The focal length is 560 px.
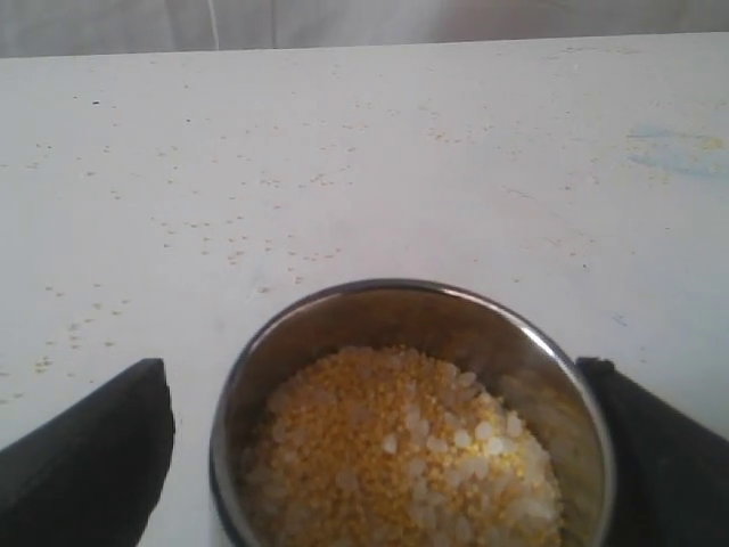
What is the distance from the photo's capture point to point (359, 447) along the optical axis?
0.106 m

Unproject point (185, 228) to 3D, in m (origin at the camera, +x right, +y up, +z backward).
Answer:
(-0.079, 0.009, -0.249)

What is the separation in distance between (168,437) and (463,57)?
1.279 feet

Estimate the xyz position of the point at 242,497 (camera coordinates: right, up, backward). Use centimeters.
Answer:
(-2.2, -4.4, -10.0)

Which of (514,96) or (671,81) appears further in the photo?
(671,81)

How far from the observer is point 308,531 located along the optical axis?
9.5 cm

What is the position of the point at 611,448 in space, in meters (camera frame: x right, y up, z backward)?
(0.043, -0.035, -0.099)

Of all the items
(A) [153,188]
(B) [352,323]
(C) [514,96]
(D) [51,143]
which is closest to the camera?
(B) [352,323]

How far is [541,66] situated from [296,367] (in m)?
0.383

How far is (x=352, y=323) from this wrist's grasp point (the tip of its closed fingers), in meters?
0.016

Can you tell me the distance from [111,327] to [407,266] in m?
0.116

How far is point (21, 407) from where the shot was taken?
0.174 m

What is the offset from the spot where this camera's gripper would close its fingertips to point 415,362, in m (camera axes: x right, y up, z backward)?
(0.010, 0.006, -0.005)

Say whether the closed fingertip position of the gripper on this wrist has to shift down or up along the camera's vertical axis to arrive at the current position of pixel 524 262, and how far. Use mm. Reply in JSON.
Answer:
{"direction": "up", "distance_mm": 26}

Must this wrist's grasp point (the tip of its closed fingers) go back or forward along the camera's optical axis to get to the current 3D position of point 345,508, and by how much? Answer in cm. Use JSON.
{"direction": "back", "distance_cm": 2.2}

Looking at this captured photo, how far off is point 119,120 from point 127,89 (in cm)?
4.3

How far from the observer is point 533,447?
0.369 feet

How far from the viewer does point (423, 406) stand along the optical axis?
11.5cm

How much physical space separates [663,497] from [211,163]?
256 millimetres

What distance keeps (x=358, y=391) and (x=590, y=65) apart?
0.407m

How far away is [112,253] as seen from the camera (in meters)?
0.233

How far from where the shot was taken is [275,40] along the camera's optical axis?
1.626 feet

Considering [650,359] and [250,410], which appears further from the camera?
[650,359]

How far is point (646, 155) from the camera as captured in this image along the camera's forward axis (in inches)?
12.98

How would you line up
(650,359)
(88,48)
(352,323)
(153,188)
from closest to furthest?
(352,323) → (650,359) → (153,188) → (88,48)

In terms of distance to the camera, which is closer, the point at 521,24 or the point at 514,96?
the point at 514,96

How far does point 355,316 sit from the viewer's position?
122 millimetres
